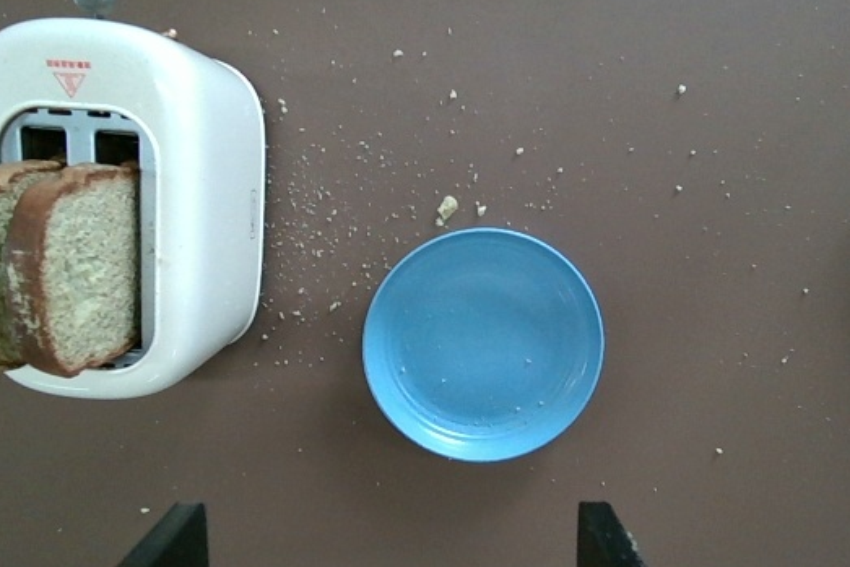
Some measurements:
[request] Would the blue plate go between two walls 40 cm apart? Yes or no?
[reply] yes
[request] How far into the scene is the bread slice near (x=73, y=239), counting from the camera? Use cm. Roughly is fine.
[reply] 31
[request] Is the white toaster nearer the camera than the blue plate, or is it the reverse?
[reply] white toaster
